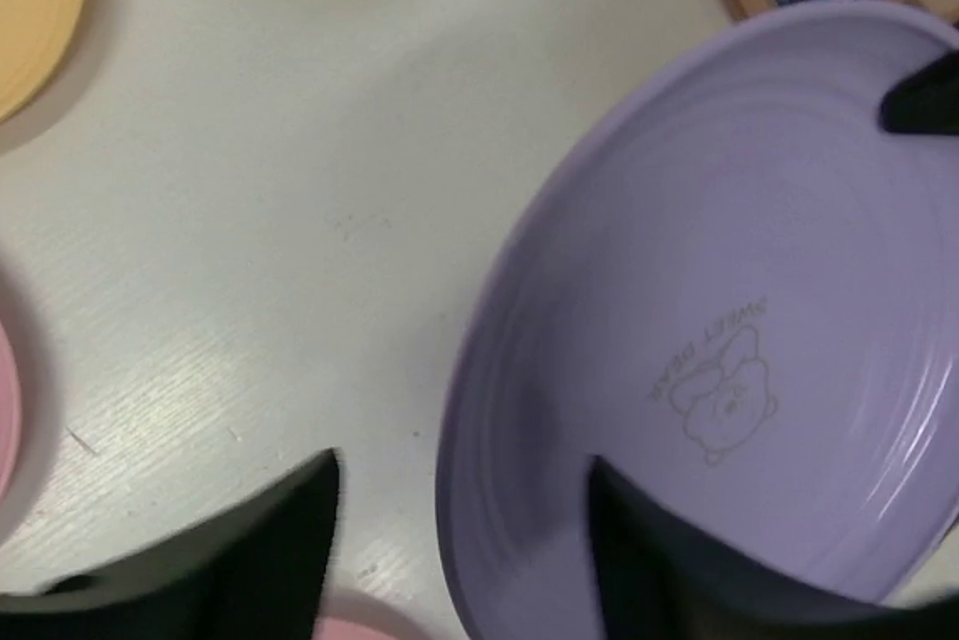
- Operator question: is the lavender plate at x=754, y=301 to the gripper's left in this view? Answer yes or no.
= No.
- How far do the fingertips need to slide left or right to match up with the orange-yellow plate at x=12, y=24 (cm)?
= left 21.0
- If we only count the gripper's forward direction, how far is the lavender plate at x=754, y=301 from the fingertips (cm)? Just the number.
= 5.6
- Forward gap along the approach axis between gripper tips and the orange-yellow plate at x=12, y=24 (cm)? Just the number.
= 22.7
